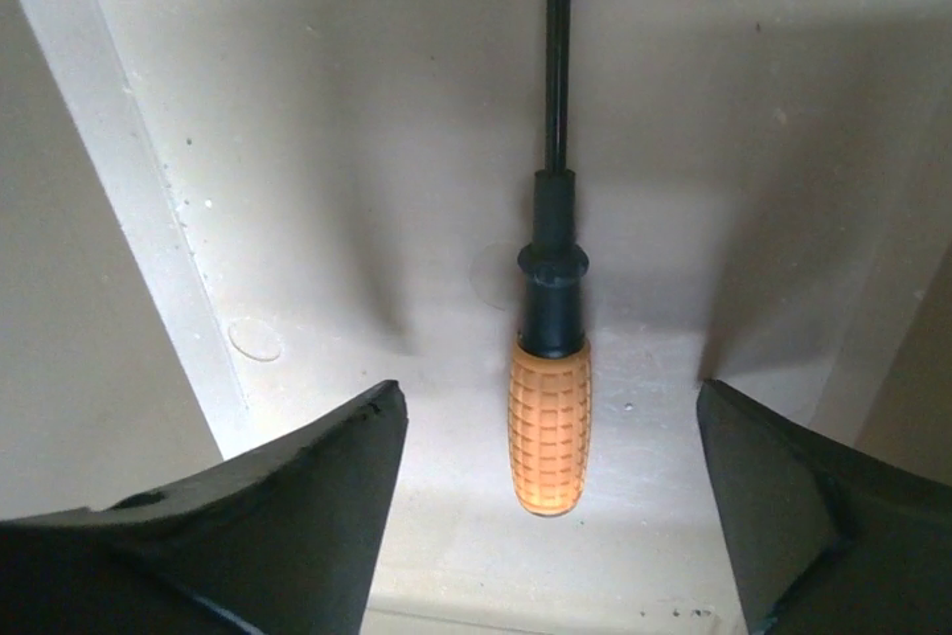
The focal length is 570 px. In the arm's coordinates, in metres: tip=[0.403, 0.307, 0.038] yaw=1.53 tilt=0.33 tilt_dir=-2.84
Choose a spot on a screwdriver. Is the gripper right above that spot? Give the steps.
Screwdriver: pixel (549, 423)
Where the gripper would land: (554, 387)
Error right in the image ≈ -0.001 m
Error up in the image ≈ -0.006 m
Image right, in the arm's axes = (cos(yaw), sin(yaw)) = (cos(1.53), sin(1.53)) = (0.041, 0.999)
Image up, in the arm's axes = (-sin(yaw), cos(yaw)) = (-0.999, 0.041)
Move = error right × image right + error up × image up = -0.001 × (0.041, 0.999) + (-0.006) × (-0.999, 0.041) = (0.006, -0.001) m
Target = tip + move = (0.403, 0.307) + (0.006, -0.001) = (0.409, 0.306) m
Length of the move = √(0.006² + (-0.001)²) = 0.006 m
Lined up (within 0.02 m)? 0.006 < 0.02, so yes
